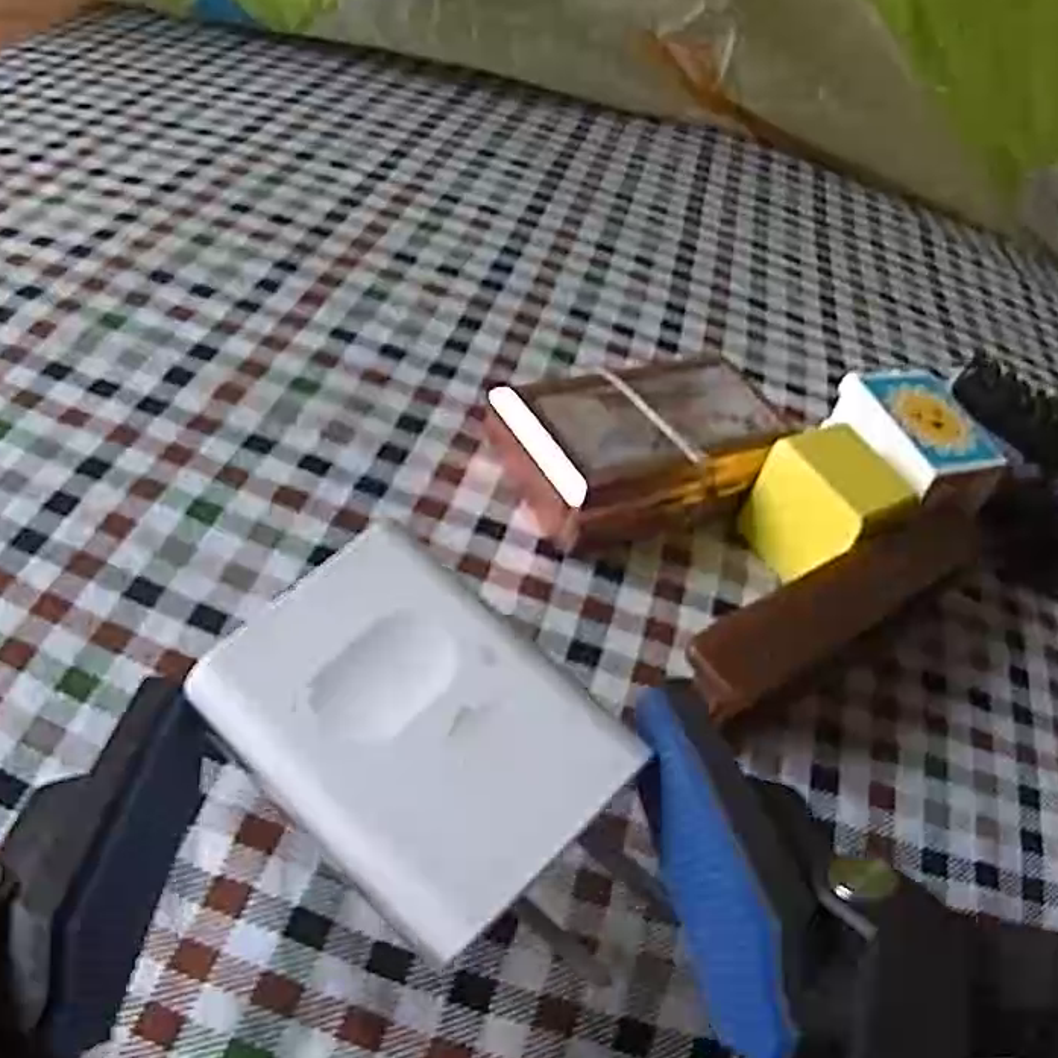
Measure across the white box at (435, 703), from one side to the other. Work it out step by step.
Physical span ≈ 3.5 cm
Edge pixels: (306, 833), (512, 627)
Span in the image = √((512 − 306)² + (833 − 627)²) = 291 px
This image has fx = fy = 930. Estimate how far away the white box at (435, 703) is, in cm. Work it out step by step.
Distance from the camera = focal length × physical span ÷ span in the image = 930 × 3.5 ÷ 291 = 11.2 cm
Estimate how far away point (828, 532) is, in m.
0.189
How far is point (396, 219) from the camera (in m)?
0.295
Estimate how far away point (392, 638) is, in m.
0.111
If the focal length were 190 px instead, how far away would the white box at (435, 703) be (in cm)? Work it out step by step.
Distance from the camera = focal length × physical span ÷ span in the image = 190 × 3.5 ÷ 291 = 2.3 cm
